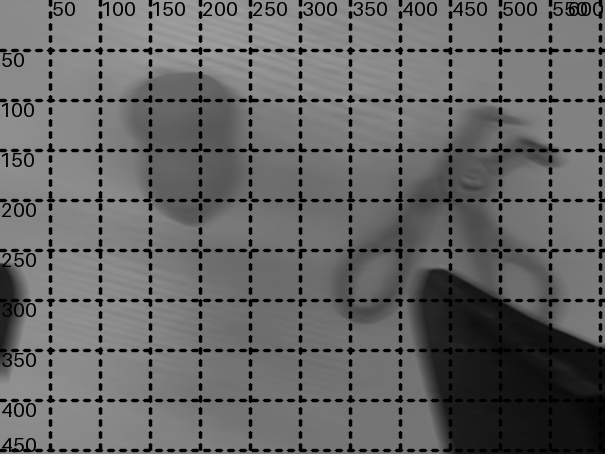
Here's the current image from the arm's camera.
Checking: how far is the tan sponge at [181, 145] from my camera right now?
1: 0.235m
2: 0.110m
1
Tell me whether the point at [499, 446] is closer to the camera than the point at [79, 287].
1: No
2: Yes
2
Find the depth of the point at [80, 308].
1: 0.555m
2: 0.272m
2
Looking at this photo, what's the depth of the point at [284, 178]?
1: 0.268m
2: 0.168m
1
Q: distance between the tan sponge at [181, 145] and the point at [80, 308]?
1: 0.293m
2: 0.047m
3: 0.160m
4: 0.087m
4
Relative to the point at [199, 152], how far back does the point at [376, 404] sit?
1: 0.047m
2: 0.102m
1
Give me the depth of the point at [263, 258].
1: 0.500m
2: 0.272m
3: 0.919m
2
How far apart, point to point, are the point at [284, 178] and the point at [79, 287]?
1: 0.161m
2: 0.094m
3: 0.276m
2
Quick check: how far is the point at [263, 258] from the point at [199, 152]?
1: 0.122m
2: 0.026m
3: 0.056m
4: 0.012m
3
